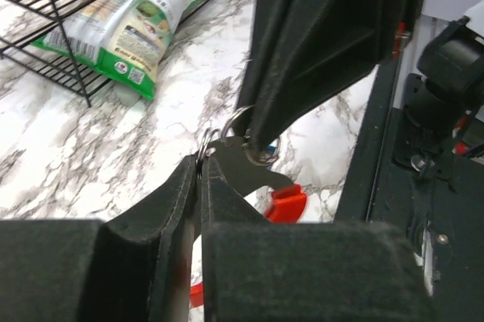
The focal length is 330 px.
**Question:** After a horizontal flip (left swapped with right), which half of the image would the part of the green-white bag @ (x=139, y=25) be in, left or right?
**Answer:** right

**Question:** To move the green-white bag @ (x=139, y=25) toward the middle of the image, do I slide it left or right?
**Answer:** right

